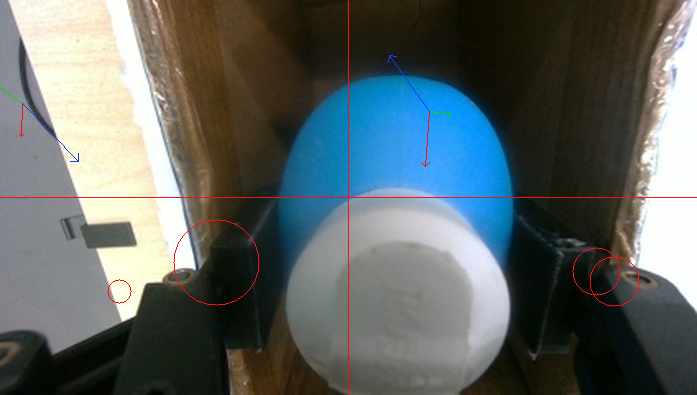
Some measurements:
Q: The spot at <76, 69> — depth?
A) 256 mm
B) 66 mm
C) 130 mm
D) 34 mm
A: A) 256 mm
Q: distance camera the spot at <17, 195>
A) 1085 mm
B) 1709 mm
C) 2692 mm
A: A) 1085 mm
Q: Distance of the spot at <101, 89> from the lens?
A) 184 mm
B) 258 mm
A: B) 258 mm
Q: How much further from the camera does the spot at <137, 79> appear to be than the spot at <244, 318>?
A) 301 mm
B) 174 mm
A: B) 174 mm
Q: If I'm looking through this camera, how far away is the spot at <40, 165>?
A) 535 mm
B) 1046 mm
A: B) 1046 mm
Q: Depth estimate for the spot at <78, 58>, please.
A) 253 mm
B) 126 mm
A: A) 253 mm
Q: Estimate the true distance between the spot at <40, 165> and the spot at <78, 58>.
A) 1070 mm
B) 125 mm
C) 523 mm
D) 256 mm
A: A) 1070 mm
